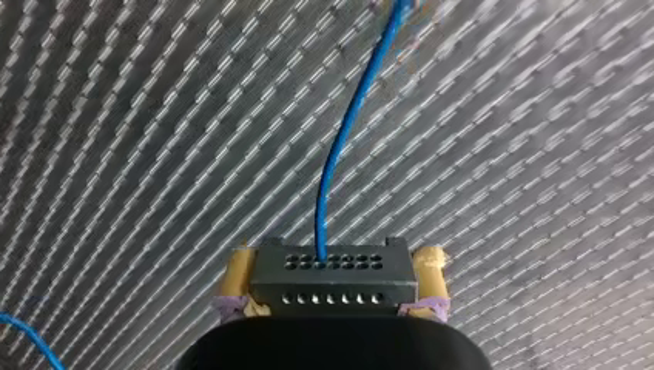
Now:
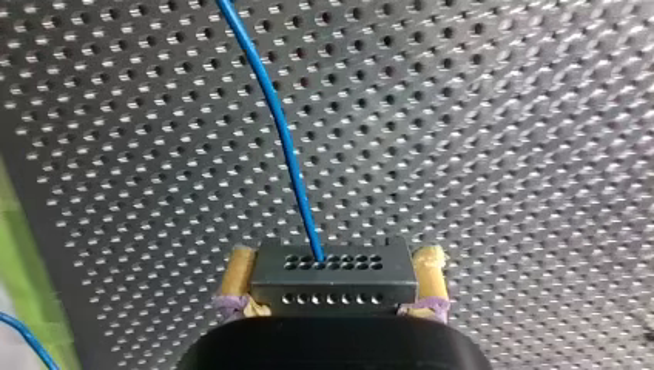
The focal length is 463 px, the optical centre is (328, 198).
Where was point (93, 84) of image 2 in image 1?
out of view
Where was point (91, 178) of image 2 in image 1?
out of view
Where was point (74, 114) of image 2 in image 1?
out of view
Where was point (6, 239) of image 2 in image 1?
out of view
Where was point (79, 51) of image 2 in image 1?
out of view
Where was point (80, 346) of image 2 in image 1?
out of view
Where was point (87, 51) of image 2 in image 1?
out of view
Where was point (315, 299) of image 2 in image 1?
moved
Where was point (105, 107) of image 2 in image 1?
out of view
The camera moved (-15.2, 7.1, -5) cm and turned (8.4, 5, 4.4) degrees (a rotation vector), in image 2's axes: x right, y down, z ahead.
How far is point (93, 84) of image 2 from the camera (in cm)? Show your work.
Same point in image 1: out of view, so can't triangulate
Depth by eye ~ 32.9 cm
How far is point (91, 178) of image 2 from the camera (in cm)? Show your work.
Same point in image 1: out of view, so can't triangulate
Depth by eye ~ 36.2 cm
